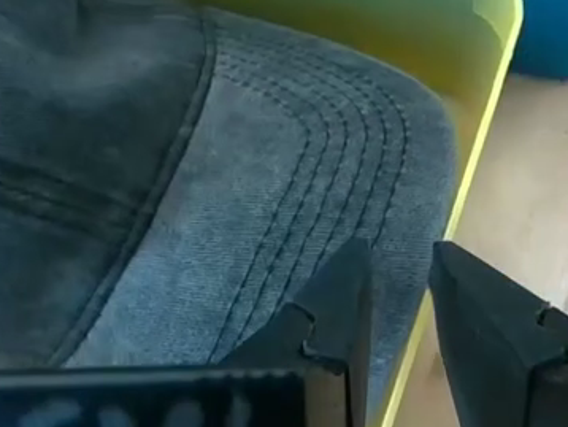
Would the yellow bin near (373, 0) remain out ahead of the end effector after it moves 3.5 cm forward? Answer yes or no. Yes
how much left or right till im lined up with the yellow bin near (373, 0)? Left: 0.7 cm
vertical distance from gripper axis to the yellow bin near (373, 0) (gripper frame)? Up: 5.1 cm
